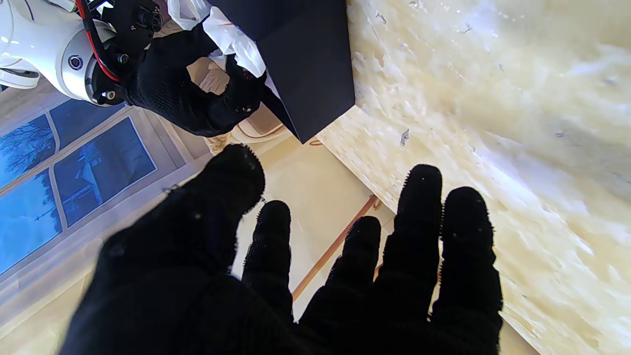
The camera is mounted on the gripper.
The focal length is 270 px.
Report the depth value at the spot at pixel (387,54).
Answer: 19.7 cm
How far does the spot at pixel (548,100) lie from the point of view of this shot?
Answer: 12.3 cm
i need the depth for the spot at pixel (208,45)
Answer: 22.9 cm
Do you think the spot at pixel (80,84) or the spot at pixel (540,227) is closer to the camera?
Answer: The spot at pixel (540,227)
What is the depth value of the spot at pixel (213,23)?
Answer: 21.1 cm
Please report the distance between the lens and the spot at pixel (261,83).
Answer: 25.6 cm
